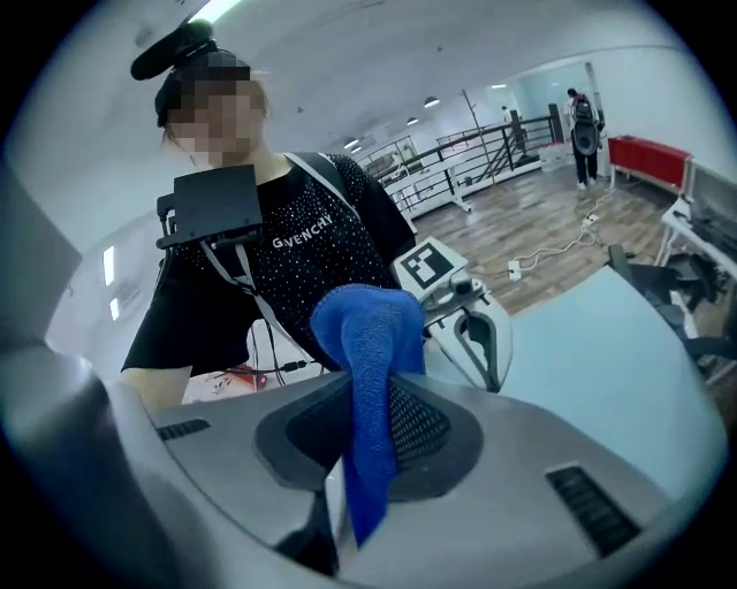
Q1. Could you check if the cloth at [374, 379] is closer to the camera than 15 centimetres? Answer yes or no.
A1. Yes

Q2. If I drew a straight line from the cloth at [374, 379] to pixel [489, 232], how long would it be? (in cm)
A2. About 239.9 centimetres, straight-line.

Q3. Pixel [475, 373] is how far from pixel [430, 284]? (in cm)
A3. 10.9 centimetres or so.

Q4. I'd like the distance from the camera to pixel [489, 232]. (in cm)
A4. Estimated at 184.0 centimetres.

Q5. please estimate depth for pixel [366, 351]
(in cm)
A5. Estimated at 9.6 centimetres.

Q6. Depth-wise, pixel [389, 334] or pixel [518, 201]: which comes first?
A6. Pixel [389, 334], by the look of it.

